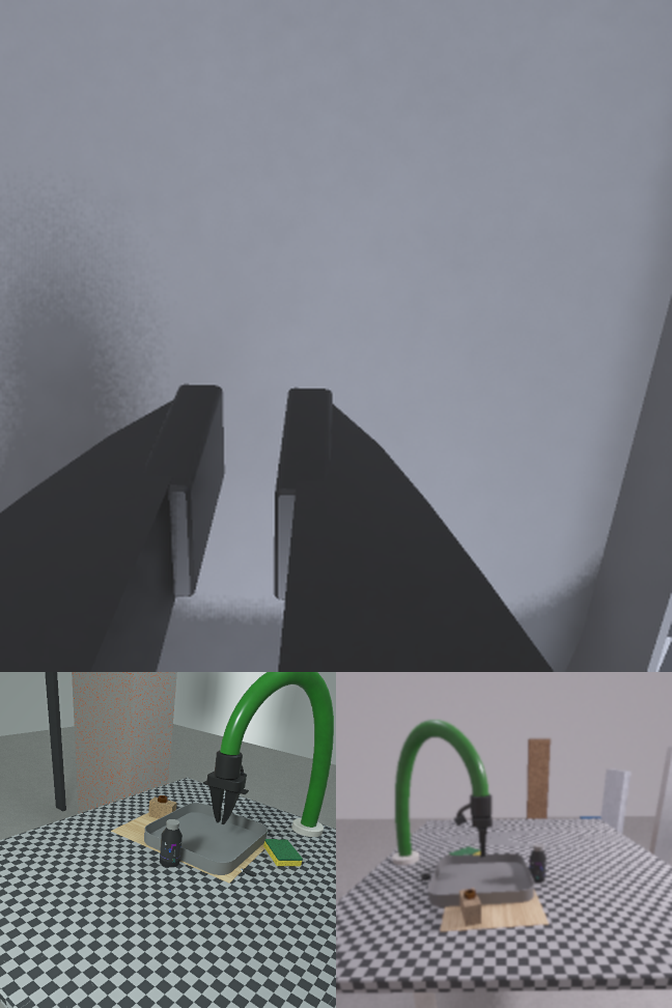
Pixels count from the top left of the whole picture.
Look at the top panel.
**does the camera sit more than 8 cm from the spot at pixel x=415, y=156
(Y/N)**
Y.

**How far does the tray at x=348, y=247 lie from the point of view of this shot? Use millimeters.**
The depth is 169 mm.

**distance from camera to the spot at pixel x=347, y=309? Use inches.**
About 6.9 in.

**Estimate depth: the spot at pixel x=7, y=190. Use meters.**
Maybe 0.161 m.

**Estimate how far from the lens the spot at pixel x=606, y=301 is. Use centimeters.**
17.6 cm from the camera.

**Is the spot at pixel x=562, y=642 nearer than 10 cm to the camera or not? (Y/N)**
N.

